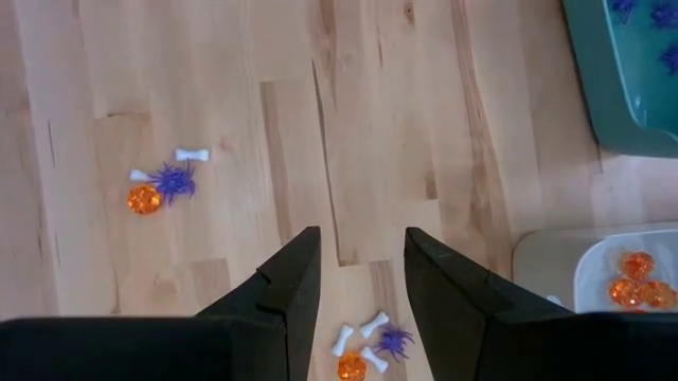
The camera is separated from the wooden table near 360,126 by 27.7 centimetres.
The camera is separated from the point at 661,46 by 28.5 centimetres.
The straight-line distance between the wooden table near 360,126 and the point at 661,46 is 26.2 centimetres.
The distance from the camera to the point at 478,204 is 28.3 centimetres.
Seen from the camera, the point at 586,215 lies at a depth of 28.7 centimetres.
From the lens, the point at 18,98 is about 26.2 centimetres away.
